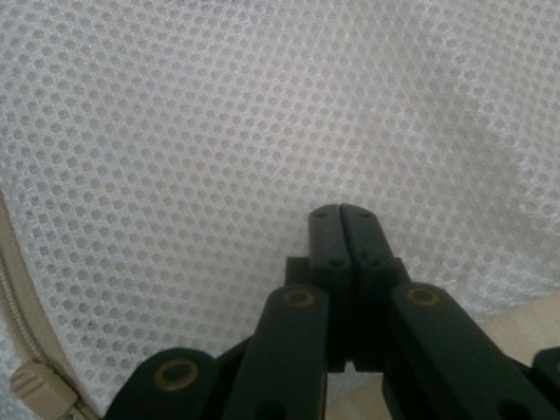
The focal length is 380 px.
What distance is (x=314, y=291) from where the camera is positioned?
0.243 ft

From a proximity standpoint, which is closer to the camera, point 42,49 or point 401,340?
point 401,340

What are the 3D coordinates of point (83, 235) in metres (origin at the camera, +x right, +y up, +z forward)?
(-0.064, -0.008, 0.129)

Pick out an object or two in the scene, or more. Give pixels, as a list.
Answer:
- mesh (196, 105)

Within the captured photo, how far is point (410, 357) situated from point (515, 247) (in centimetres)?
8.8

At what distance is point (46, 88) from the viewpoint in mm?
133

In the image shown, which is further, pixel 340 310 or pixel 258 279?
pixel 258 279

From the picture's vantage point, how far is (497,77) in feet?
0.43

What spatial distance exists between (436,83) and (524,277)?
73 millimetres

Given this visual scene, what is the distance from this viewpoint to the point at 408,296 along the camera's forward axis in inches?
2.77

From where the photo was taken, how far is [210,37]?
0.14 meters

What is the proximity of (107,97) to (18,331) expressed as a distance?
0.08 meters

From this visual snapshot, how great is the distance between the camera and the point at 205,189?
13.2 cm

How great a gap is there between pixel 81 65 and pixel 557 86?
0.566ft

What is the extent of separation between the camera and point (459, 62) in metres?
0.13

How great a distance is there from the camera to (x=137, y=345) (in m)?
0.12

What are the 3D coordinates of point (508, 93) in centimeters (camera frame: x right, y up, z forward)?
(8.2, 4.2, 13.1)
